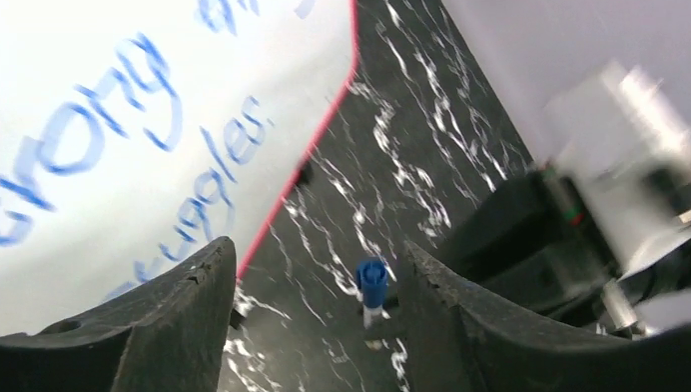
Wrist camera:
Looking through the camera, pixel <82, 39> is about 16.8 centimeters away.
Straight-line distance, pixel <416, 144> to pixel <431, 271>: 45.6 centimeters.
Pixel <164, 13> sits 20.4 centimeters from the camera.
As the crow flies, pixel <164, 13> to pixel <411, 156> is 38.4 centimeters.
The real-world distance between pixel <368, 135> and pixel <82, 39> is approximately 37.5 centimeters.
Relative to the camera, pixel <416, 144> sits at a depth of 55.5 centimeters.
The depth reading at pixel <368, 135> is 51.8 centimeters.
